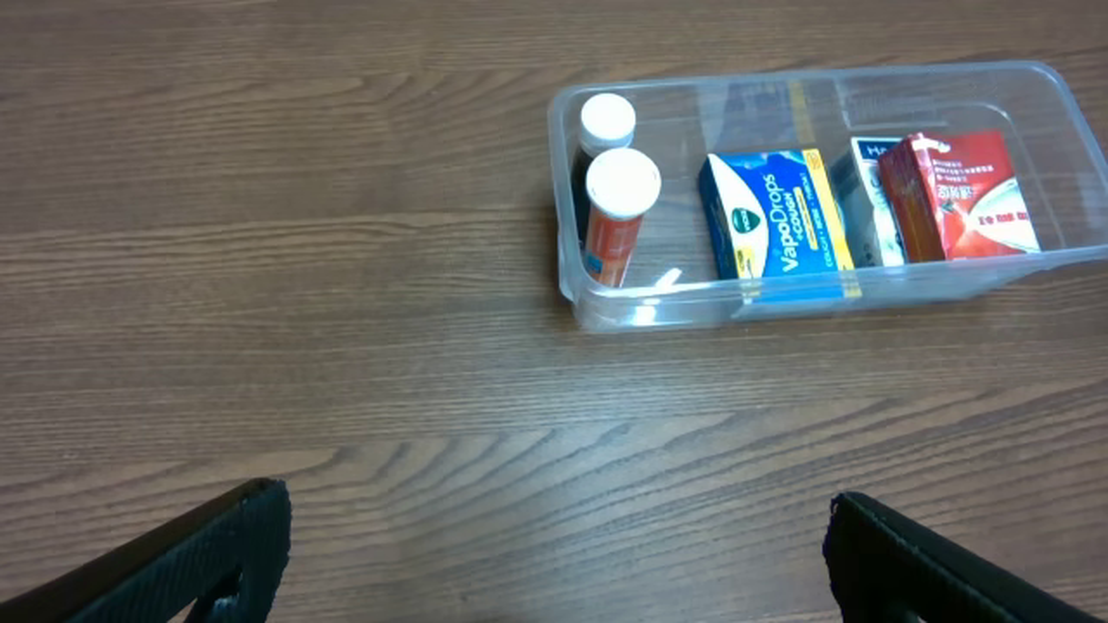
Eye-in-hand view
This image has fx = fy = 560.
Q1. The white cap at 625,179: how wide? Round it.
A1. About 3 centimeters across.

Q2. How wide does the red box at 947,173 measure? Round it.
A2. Somewhere near 8 centimeters.

